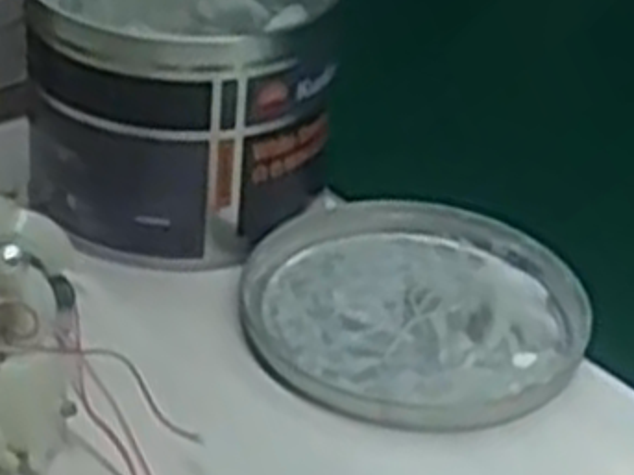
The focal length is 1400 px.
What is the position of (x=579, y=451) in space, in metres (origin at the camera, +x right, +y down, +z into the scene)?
(0.088, 0.072, 0.483)

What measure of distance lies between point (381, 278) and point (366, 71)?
0.692m

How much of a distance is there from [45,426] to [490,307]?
0.184 m

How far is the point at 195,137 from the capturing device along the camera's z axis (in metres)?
0.536

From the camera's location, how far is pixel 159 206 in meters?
0.555

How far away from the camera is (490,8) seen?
1246 mm

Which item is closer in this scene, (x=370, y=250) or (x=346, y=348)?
(x=346, y=348)

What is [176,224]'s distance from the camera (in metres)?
0.560

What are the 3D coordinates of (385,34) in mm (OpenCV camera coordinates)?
(59, -177, 1228)

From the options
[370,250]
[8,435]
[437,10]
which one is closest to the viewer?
[8,435]

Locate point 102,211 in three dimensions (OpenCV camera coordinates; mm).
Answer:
(-87, -10, 566)

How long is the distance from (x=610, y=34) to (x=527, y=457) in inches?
32.72

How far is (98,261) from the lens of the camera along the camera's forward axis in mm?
564

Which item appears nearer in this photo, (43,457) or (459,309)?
(43,457)

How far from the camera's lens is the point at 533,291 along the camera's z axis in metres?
0.549

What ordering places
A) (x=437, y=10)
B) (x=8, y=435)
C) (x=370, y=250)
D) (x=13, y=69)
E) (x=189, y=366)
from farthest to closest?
1. (x=437, y=10)
2. (x=13, y=69)
3. (x=370, y=250)
4. (x=189, y=366)
5. (x=8, y=435)

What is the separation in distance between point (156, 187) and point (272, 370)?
0.296 ft

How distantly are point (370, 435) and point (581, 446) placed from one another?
0.071 meters

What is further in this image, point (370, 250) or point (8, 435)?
point (370, 250)

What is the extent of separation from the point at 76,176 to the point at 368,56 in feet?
2.287

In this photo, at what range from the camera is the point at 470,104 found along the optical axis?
1308mm

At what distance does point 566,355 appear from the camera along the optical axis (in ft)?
1.735

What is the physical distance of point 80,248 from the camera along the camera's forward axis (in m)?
0.559
